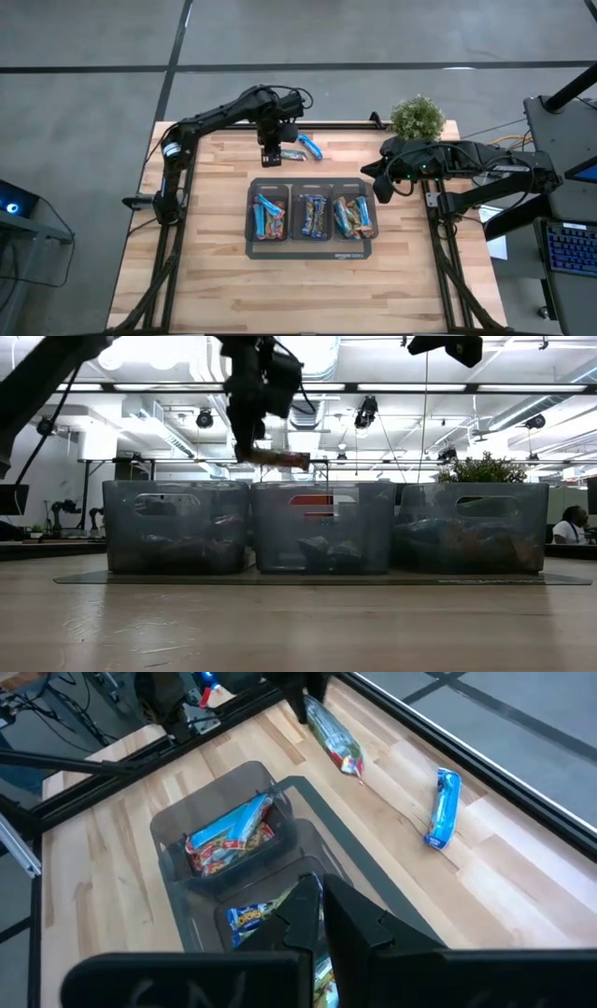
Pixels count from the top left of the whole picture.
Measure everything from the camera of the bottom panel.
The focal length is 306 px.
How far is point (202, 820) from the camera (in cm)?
51.3
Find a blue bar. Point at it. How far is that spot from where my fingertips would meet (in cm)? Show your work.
Where the fingertips would meet: at (326, 889), depth: about 10.9 cm
Blue bar: at (443, 810), depth: about 42.3 cm
Ahead = object depth - fingertip depth = 42.3 - 10.9 = 31.4 cm
Right of the fingertips: about 19.4 cm
Down from the fingertips: about -5.8 cm
Straight-line distance = sqrt(ahead^2 + right^2 + down^2) = sqrt(31.4^2 + 19.4^2 + (-5.8)^2) = 37.4 cm
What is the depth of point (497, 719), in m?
1.617
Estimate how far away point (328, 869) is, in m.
0.435
